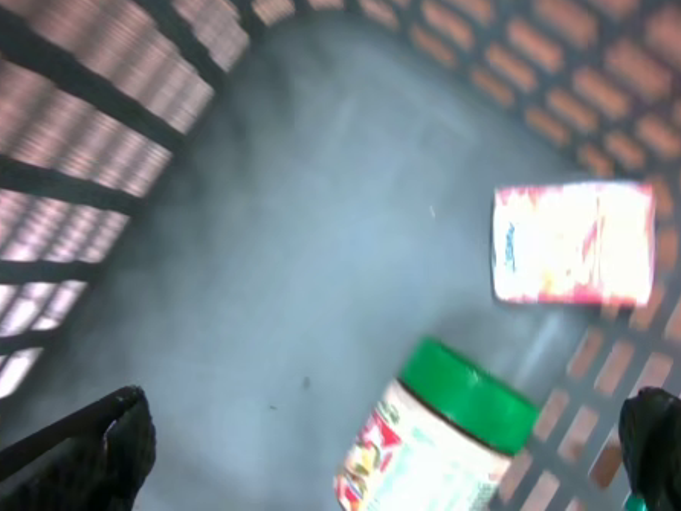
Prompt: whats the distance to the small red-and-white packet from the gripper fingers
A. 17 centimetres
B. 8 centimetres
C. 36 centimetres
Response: A

